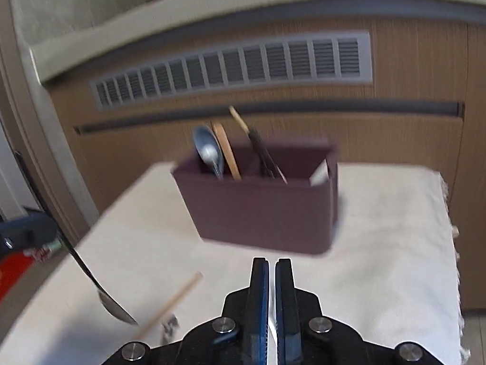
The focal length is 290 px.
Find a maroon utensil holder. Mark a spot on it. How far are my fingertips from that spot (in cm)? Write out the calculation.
Where the fingertips would meet: at (274, 271), depth: about 12.9 cm
Maroon utensil holder: at (259, 212), depth: about 31.6 cm
Ahead = object depth - fingertip depth = 31.6 - 12.9 = 18.7 cm
Right of the fingertips: about -1.5 cm
Down from the fingertips: about -1.3 cm
Distance = sqrt(ahead^2 + right^2 + down^2) = sqrt(18.7^2 + (-1.5)^2 + (-1.3)^2) = 18.8 cm
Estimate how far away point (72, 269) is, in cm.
36.3
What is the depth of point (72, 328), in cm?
27.2
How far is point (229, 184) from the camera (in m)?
0.304
